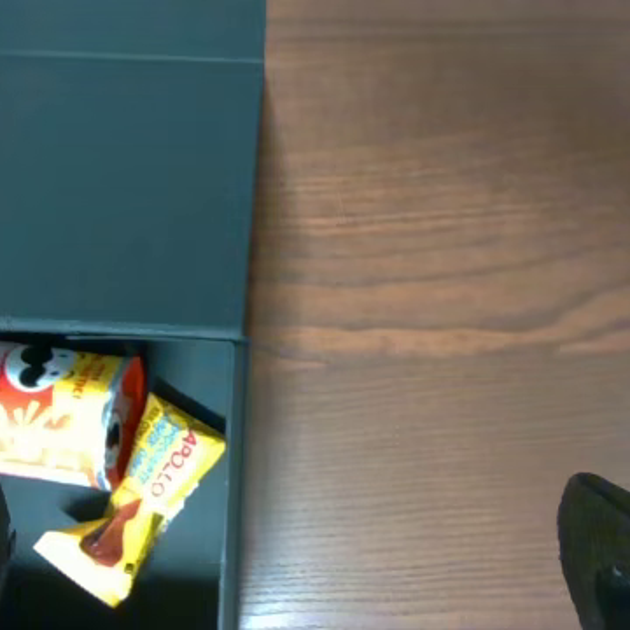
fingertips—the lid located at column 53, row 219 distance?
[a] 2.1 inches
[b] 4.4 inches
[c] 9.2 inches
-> [c] 9.2 inches
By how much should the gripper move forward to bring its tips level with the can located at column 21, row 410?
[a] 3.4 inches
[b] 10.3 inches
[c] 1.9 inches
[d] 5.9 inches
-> [d] 5.9 inches
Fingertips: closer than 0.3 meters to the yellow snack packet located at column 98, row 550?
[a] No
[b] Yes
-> [b] Yes
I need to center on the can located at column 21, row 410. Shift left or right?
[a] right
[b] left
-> [b] left
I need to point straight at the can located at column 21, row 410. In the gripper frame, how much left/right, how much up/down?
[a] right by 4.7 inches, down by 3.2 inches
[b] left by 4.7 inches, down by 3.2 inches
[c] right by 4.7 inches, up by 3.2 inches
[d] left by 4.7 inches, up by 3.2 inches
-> [b] left by 4.7 inches, down by 3.2 inches
